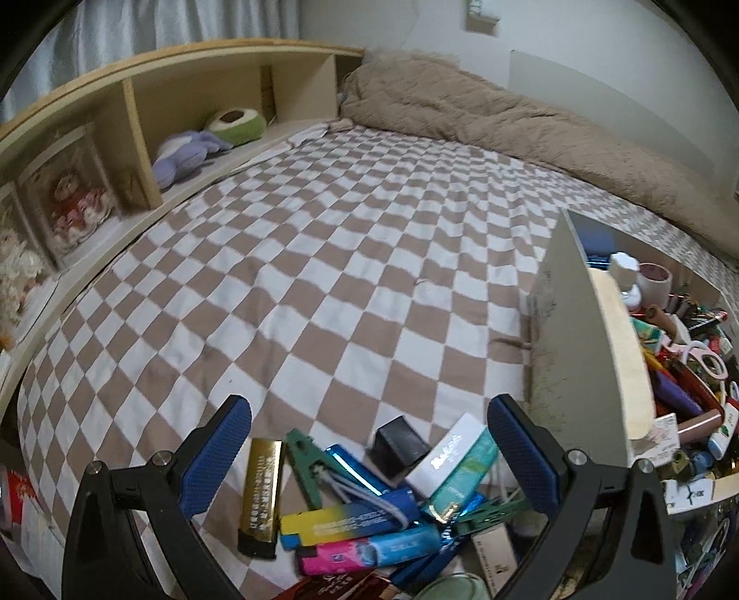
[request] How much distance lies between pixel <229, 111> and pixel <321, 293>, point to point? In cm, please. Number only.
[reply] 66.0
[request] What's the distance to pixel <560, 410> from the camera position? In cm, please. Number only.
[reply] 14.2
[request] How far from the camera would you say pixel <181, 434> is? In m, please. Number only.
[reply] 0.159
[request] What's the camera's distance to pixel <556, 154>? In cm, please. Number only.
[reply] 61.5
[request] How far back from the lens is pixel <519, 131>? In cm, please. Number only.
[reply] 63.2
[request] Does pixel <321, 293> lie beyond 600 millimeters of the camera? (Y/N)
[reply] N
